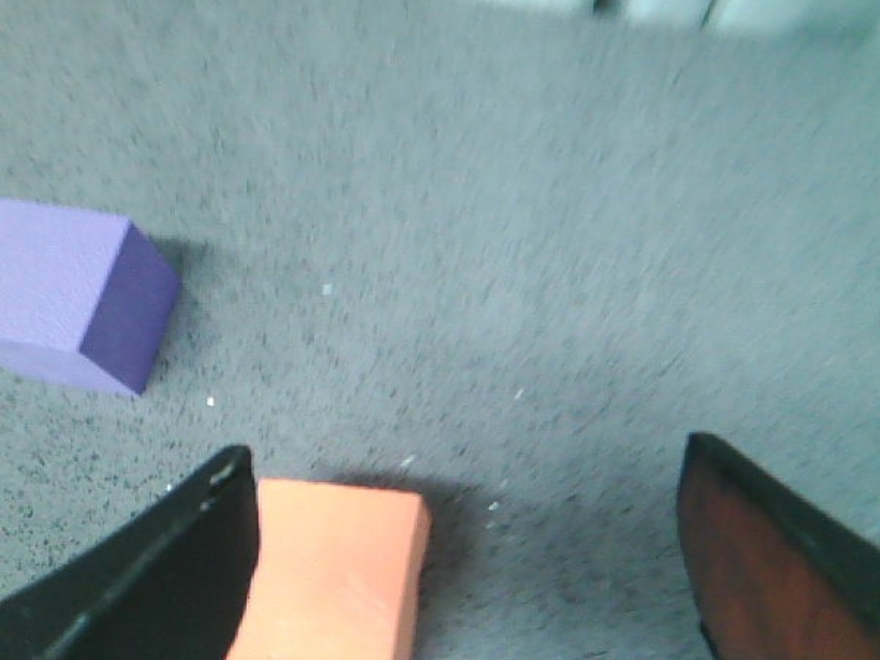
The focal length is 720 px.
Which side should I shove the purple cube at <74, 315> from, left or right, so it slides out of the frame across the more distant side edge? Left.
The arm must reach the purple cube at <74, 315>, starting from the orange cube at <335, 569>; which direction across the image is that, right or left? Left.
